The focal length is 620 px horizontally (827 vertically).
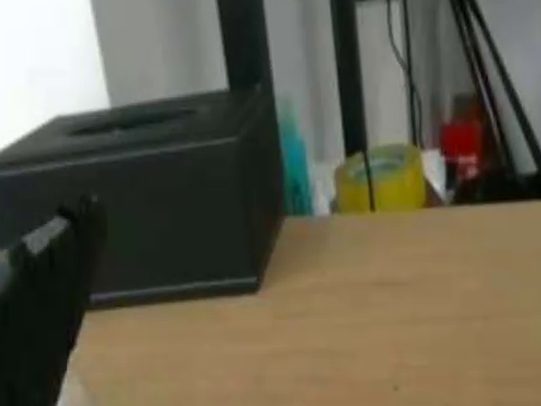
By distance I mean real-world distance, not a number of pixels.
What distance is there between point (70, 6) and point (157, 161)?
21.9 centimetres

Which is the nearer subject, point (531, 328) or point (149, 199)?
point (531, 328)

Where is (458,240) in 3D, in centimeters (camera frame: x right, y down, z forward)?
(14.1, 2.1, 45.1)

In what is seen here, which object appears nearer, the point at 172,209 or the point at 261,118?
the point at 172,209

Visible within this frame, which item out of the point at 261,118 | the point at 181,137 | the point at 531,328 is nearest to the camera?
the point at 531,328

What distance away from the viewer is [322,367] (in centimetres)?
35.2

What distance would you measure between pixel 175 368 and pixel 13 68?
0.34m

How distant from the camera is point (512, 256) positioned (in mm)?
419

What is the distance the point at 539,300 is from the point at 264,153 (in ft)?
0.75

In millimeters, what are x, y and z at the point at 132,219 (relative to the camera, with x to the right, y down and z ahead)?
(-95, 9, 437)

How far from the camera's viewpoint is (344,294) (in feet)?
1.36

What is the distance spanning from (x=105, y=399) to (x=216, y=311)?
0.09m

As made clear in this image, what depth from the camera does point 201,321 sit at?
42.0cm

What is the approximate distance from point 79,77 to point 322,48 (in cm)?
71.8

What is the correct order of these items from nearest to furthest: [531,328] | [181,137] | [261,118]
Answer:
[531,328], [181,137], [261,118]

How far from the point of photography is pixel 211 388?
35.6cm

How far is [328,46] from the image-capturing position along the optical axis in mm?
1261

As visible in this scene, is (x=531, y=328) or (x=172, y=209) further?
(x=172, y=209)

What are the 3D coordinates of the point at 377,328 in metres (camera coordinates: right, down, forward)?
(0.066, 0.058, 0.373)

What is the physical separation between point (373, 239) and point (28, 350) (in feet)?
1.31

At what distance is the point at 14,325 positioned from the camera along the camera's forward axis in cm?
9.5

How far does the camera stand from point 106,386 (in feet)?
1.23

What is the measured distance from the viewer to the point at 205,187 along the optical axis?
422 millimetres
